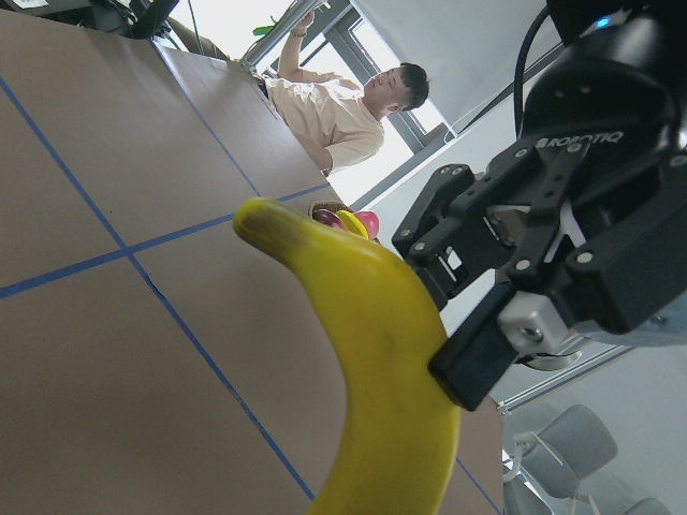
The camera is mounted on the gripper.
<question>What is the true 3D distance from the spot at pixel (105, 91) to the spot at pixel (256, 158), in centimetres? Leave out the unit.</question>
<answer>34.9</answer>
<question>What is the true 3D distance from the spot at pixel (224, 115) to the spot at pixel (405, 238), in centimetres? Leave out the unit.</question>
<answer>94.9</answer>
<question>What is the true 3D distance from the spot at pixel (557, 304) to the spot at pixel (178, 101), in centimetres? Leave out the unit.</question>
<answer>93.0</answer>
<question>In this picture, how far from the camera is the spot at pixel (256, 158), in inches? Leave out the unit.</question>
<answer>42.2</answer>
